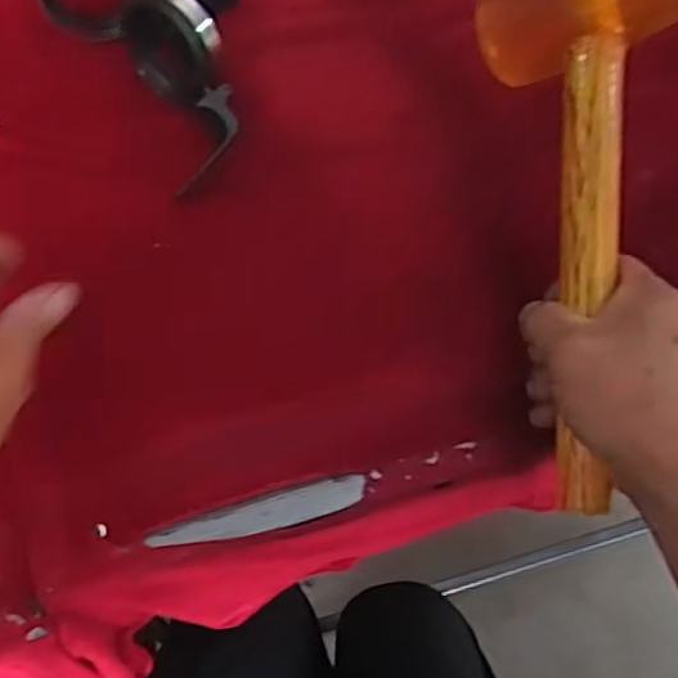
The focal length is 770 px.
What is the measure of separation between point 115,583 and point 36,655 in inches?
2.34

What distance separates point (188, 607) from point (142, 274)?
216 mm

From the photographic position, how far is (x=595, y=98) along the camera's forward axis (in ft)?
1.547

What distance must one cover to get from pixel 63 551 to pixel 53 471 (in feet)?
0.162

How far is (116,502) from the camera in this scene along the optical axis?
0.429m

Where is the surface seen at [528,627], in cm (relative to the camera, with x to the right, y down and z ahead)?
(29.1, 44.6, 117.9)

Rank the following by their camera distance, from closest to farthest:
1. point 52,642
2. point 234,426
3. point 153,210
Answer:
point 52,642
point 234,426
point 153,210

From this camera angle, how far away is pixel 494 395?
0.473 meters

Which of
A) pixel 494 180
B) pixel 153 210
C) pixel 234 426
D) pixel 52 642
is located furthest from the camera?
pixel 494 180

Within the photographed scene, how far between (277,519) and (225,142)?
0.257 meters

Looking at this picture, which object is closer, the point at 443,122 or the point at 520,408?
the point at 520,408

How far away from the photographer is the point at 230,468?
0.446 meters

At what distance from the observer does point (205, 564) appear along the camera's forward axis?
0.442 m

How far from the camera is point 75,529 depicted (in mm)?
416

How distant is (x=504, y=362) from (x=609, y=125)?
0.139m

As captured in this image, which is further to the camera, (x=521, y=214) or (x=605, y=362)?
(x=521, y=214)

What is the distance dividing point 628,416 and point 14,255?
0.321m

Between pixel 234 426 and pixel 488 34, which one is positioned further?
pixel 488 34

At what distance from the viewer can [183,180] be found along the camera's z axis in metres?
0.524

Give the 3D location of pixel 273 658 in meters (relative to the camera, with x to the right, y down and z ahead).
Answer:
(-0.052, 0.257, 0.593)

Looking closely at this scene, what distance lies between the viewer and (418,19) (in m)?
0.606

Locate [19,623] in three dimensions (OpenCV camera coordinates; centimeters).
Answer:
(-17.4, 15.4, 39.0)

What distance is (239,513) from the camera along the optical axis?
1.414 feet
